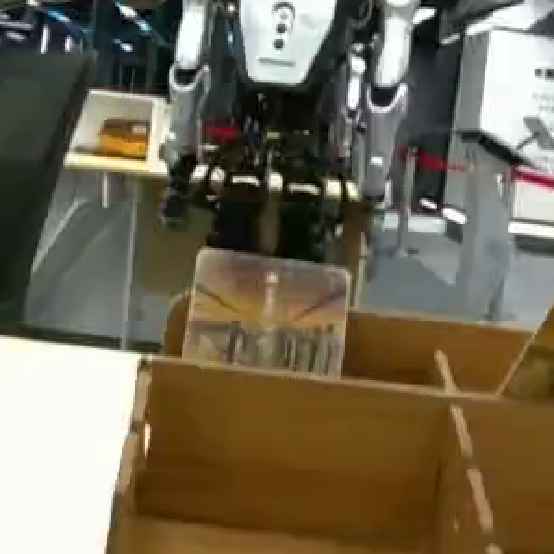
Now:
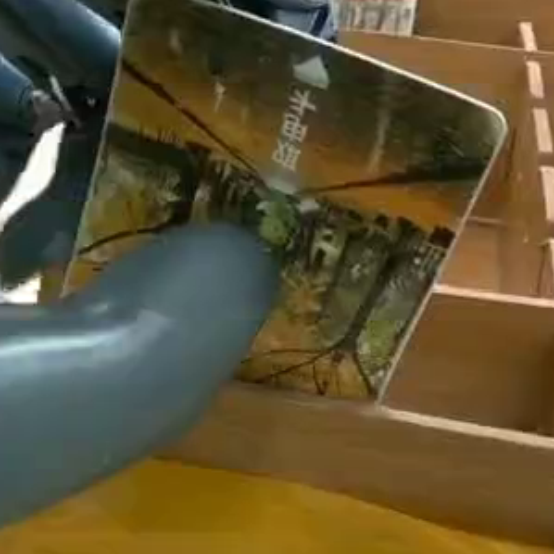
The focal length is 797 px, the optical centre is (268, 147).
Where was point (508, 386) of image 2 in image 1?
out of view
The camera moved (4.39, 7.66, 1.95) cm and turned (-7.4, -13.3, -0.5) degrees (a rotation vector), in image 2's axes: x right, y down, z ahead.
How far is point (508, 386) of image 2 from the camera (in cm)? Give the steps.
In image 1: out of view, so can't triangulate
Depth ≈ 14.8 cm
